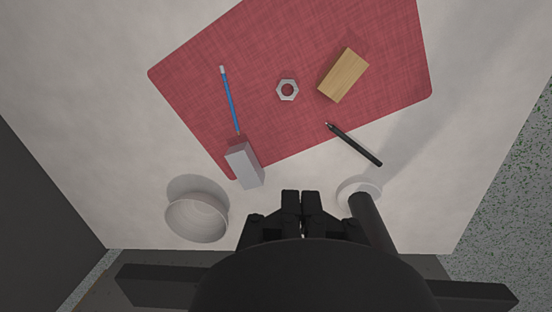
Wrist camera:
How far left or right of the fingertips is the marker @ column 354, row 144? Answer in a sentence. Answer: The off-center distance of the marker @ column 354, row 144 from the gripper centerline is 0.117 meters to the right.
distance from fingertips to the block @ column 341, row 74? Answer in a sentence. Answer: The block @ column 341, row 74 lies roughly 0.240 meters from the fingertips.
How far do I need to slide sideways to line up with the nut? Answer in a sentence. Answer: Lining my fingers up with the nut takes a sideways move of 0.011 meters to the left.
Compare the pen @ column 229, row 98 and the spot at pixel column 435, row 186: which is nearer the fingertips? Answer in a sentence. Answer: Of the pen @ column 229, row 98 and the spot at pixel column 435, row 186, the one with less distance to the fingertips is the pen @ column 229, row 98.
